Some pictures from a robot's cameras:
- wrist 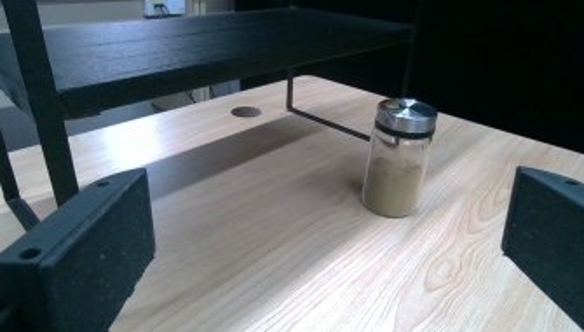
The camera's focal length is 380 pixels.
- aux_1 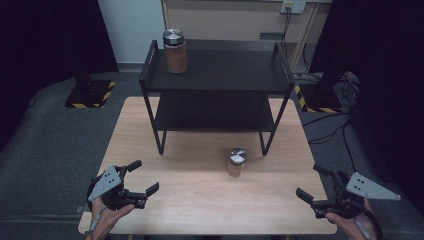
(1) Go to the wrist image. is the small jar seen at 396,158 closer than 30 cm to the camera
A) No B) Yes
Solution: A) No
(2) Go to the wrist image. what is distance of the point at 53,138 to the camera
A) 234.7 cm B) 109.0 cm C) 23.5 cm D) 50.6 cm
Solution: C) 23.5 cm
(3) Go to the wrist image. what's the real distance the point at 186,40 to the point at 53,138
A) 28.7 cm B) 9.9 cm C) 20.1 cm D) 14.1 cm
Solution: C) 20.1 cm
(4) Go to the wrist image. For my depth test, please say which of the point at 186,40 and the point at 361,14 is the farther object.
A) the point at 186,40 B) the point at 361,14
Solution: B) the point at 361,14
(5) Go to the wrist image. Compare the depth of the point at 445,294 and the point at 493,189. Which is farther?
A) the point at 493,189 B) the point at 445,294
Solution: A) the point at 493,189
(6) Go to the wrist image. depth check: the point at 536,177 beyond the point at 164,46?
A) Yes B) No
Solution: B) No
